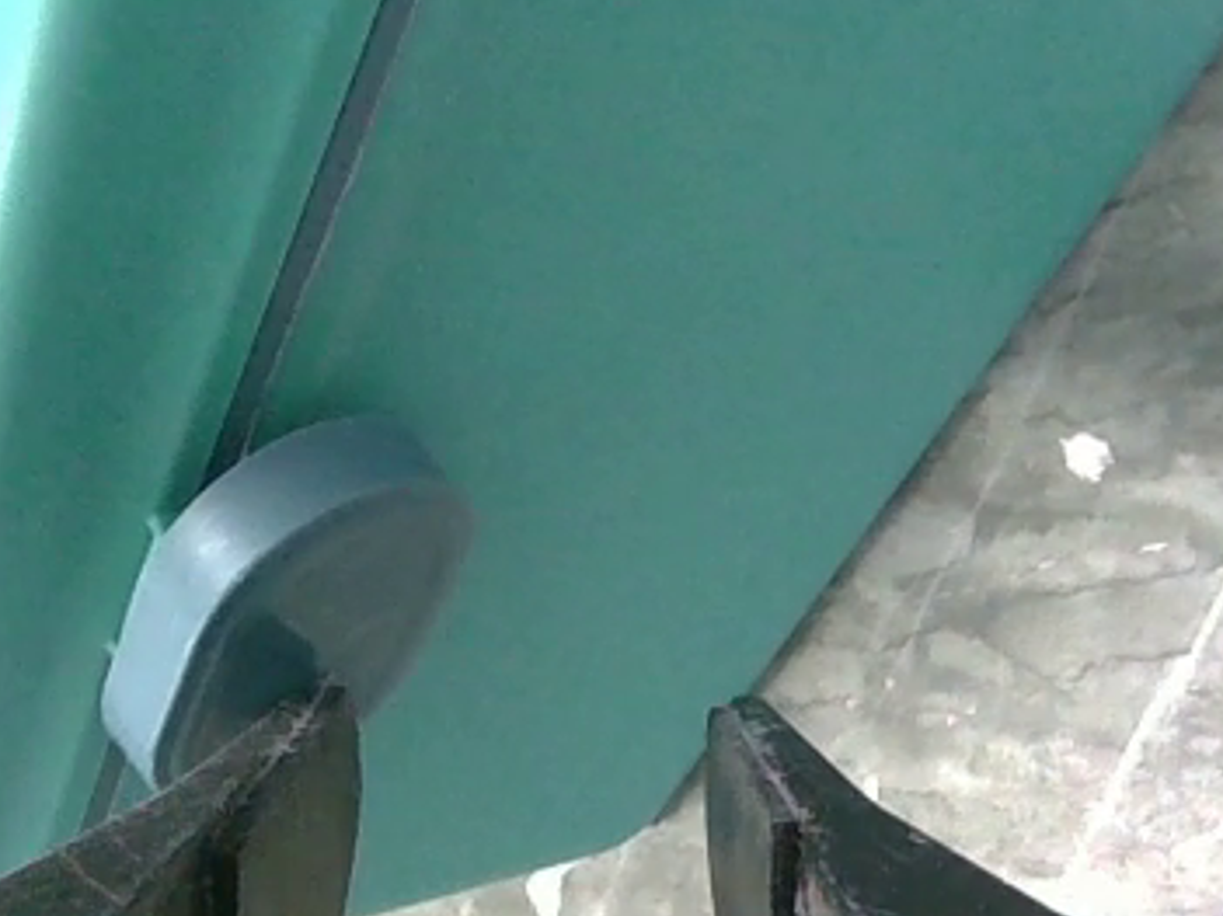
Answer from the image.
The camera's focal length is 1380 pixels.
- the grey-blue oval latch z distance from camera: 5 inches
